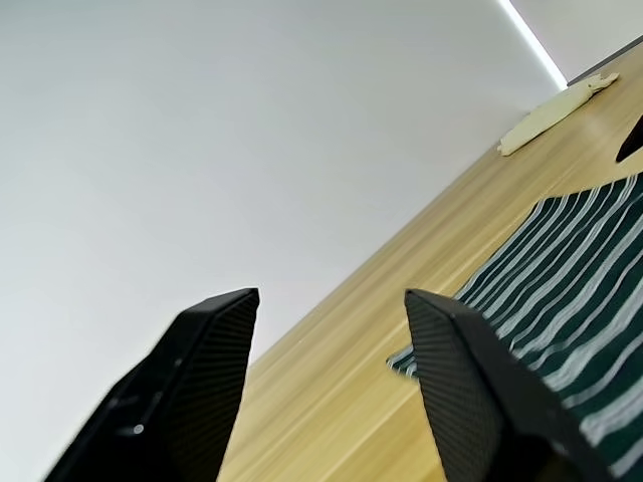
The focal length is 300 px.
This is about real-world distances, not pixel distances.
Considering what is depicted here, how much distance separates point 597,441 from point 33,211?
0.859 meters

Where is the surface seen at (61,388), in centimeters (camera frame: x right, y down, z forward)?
(-54.5, 26.2, 62.2)

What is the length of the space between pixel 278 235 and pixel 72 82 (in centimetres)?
49.8

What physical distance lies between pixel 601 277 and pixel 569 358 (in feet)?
0.263

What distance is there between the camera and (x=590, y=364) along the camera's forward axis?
0.587 feet

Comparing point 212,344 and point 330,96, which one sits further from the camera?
point 330,96

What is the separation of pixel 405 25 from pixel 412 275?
2.039 feet

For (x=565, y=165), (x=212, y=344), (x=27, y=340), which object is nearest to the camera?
(x=212, y=344)

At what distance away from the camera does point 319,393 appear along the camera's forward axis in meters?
0.391

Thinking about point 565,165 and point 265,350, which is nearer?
point 565,165

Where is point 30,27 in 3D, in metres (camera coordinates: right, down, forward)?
(-0.580, -0.459, 0.572)

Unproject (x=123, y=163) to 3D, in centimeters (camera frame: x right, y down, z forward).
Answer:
(-41.1, -19.8, 61.6)

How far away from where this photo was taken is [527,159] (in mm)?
547

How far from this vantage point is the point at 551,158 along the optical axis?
478mm

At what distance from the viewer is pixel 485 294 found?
0.312 m

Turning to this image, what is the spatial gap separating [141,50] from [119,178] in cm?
26.1

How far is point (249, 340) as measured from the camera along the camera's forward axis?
3.70 inches

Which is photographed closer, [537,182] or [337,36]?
[537,182]

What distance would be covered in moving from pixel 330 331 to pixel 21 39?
0.826 meters

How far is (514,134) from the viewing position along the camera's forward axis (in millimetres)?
685

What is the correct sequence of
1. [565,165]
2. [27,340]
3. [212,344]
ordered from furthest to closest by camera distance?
[27,340] > [565,165] > [212,344]

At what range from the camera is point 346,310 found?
58.8 centimetres

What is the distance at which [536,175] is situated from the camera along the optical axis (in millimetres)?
466
